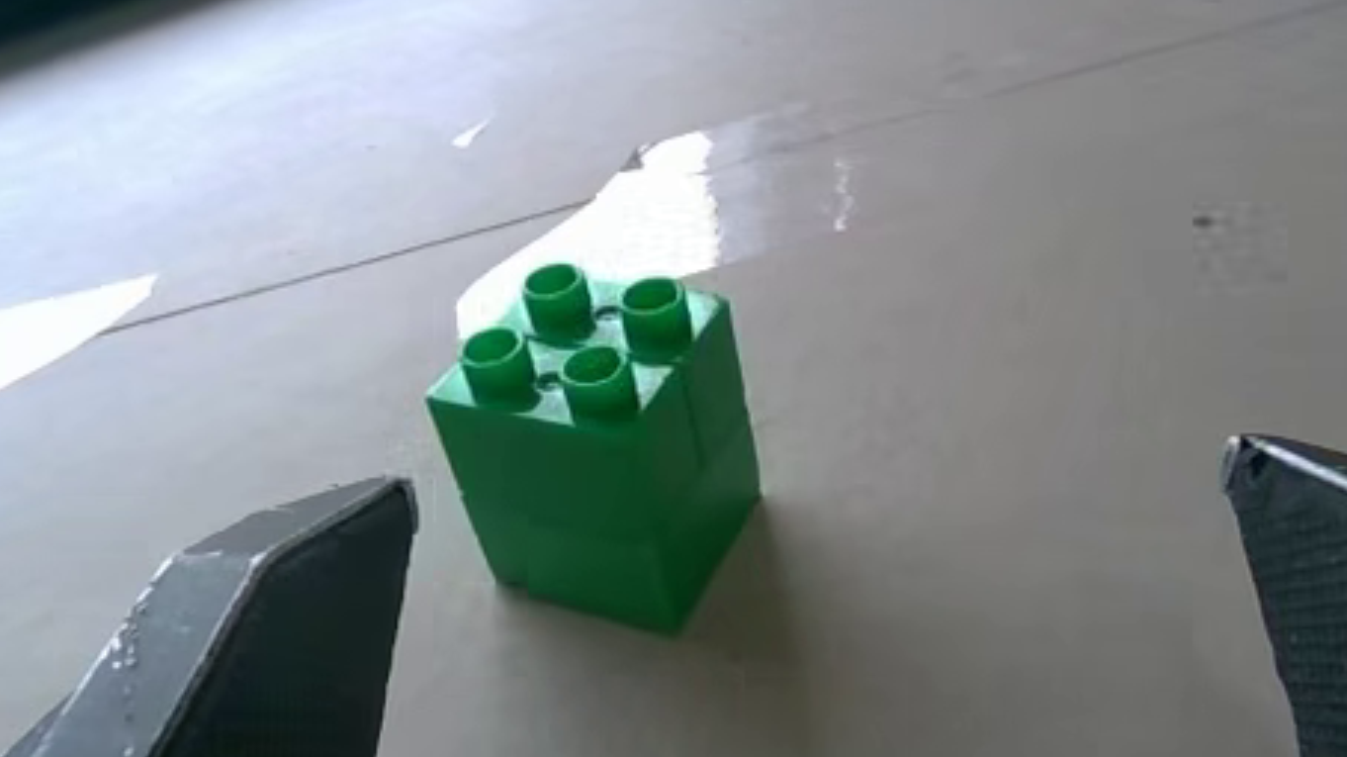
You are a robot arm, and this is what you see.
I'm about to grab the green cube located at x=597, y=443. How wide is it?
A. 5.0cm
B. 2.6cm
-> A.
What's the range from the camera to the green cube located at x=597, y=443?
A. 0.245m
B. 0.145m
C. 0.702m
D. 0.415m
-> B.
